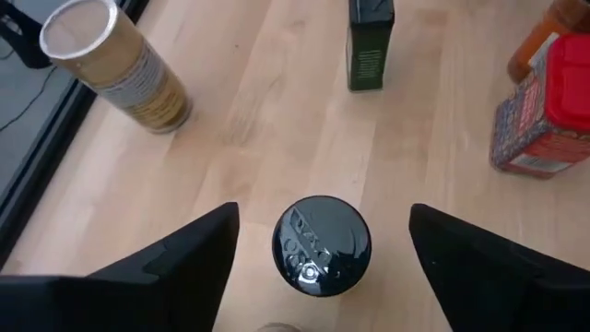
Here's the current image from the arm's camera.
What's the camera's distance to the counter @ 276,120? approx. 28.3 cm
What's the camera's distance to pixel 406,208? approx. 23.8 cm
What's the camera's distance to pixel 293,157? approx. 26.7 cm
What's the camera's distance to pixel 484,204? approx. 23.1 cm
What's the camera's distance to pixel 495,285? approx. 6.7 cm
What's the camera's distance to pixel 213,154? approx. 27.9 cm
